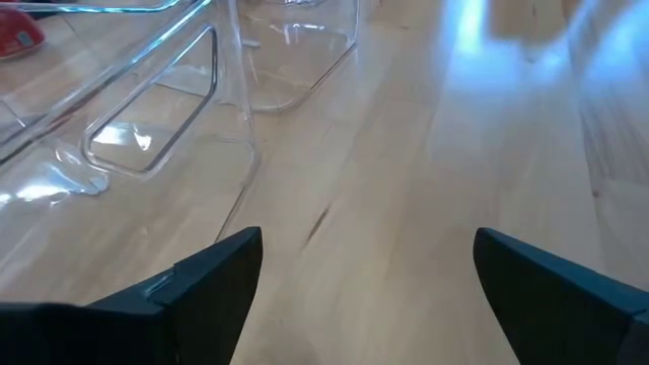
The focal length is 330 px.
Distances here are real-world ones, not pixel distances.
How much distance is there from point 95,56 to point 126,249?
272 millimetres

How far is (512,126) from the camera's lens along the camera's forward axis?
23.0cm

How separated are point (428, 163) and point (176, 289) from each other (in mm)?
178

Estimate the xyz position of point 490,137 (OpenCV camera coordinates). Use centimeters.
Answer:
(11.1, -3.4, 22.3)

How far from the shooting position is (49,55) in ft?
1.15

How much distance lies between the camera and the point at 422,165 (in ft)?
0.69

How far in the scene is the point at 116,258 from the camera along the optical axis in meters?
0.18

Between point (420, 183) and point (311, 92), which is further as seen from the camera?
point (311, 92)

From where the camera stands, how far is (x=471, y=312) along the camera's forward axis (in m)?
0.15

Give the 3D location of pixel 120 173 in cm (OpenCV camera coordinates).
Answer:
(-14.1, -0.9, 22.1)

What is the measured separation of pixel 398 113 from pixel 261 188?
11.8 centimetres

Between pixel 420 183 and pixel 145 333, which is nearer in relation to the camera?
pixel 145 333

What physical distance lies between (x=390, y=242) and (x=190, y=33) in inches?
13.19

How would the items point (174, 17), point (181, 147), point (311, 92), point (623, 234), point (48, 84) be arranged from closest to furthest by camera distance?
1. point (623, 234)
2. point (181, 147)
3. point (311, 92)
4. point (48, 84)
5. point (174, 17)

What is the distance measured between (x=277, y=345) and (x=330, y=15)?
0.35 m

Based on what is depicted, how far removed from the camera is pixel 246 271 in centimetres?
9.3

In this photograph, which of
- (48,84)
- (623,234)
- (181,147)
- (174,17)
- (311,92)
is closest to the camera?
(623,234)

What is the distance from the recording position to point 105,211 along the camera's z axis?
7.88 inches

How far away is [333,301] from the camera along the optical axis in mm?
155

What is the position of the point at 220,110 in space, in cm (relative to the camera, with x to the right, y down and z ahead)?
(-8.6, -6.3, 26.5)

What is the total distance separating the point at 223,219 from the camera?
7.54 inches

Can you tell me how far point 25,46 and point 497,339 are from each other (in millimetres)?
500

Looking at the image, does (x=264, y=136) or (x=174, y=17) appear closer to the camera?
(x=264, y=136)
